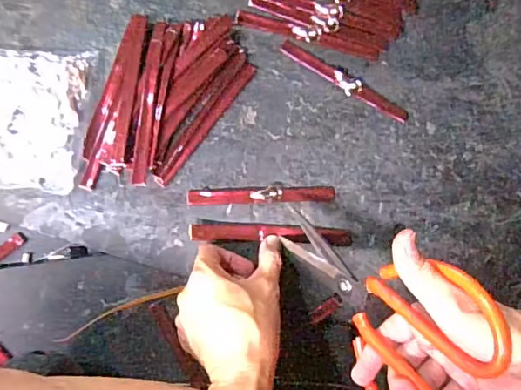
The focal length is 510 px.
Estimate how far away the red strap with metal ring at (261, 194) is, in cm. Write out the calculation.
Edges: (187, 197), (335, 192)
Real span ≈ 14.2 cm
Apparent span = √((335 - 187)² + (197 - 192)²) = 148 px
Depth = focal length × real span / apparent span = 510 × 14.2 / 148 = 48.9 cm
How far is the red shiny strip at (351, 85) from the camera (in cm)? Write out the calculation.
Edges: (284, 41), (406, 121)
Real span ≈ 14.4 cm
Apparent span = √((406 - 284)² + (121 - 41)²) = 146 px
Depth = focal length × real span / apparent span = 510 × 14.4 / 146 = 50.3 cm
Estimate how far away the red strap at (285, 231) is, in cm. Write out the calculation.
Edges: (189, 231), (351, 236)
Real span ≈ 15.4 cm
Apparent span = √((351 - 189)² + (236 - 231)²) = 162 px
Depth = focal length × real span / apparent span = 510 × 15.4 / 162 = 48.5 cm
